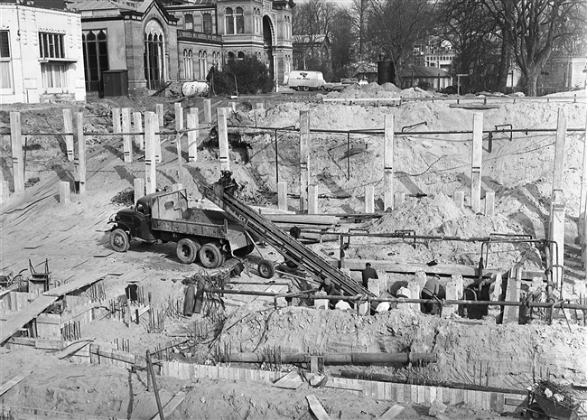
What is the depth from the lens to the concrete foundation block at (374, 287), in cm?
1457.0
